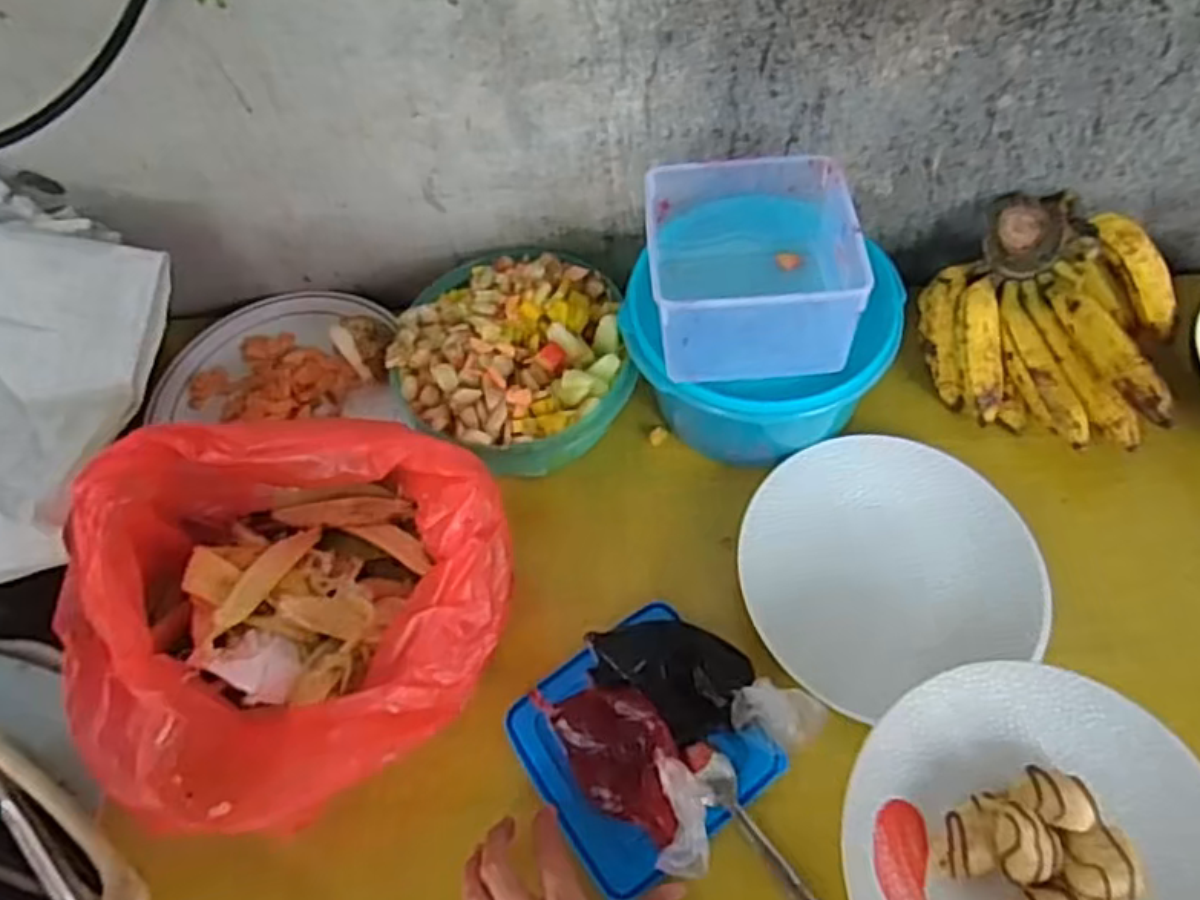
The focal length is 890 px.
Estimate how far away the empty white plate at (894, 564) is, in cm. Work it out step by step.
Edge pixels: (737, 580), (1051, 580)
Actual size ≈ 22.3 cm
Size in pixels = 1051 - 737 = 314 px
Distance from the camera = focal length × actual size / size in pixels = 890 × 22.3 / 314 = 63.2 cm
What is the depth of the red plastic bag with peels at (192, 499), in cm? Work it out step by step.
Edge pixels: (53, 625), (505, 625)
Actual size ≈ 28.5 cm
Size in pixels = 505 - 53 = 452 px
Distance from the camera = focal length × actual size / size in pixels = 890 × 28.5 / 452 = 56.1 cm
